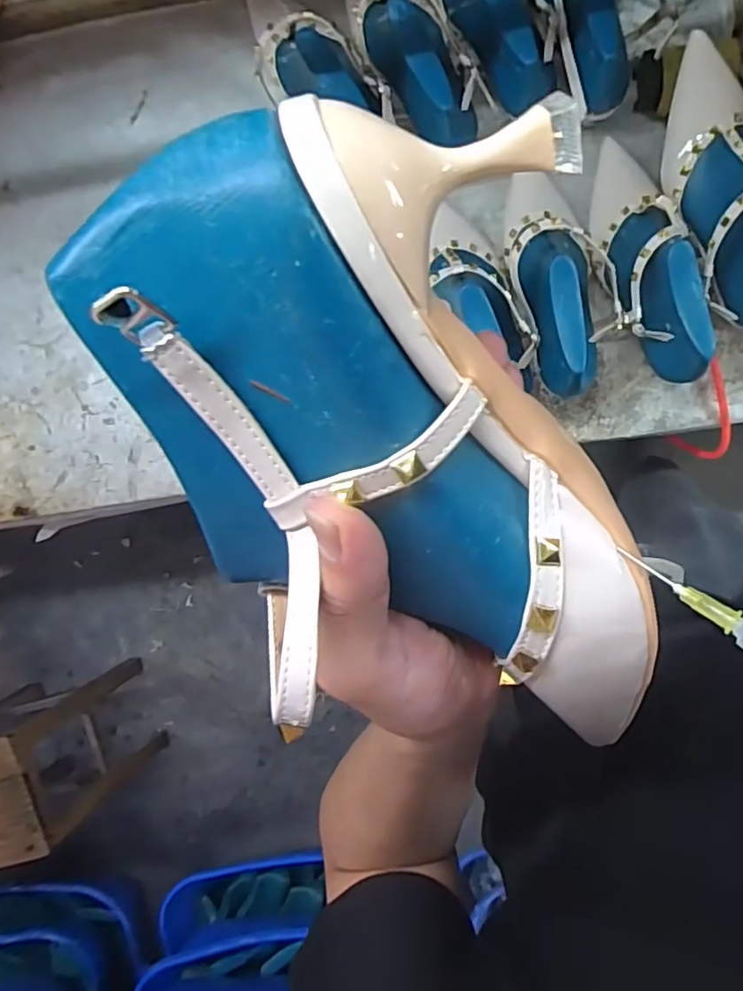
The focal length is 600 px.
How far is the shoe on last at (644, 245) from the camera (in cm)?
58.3
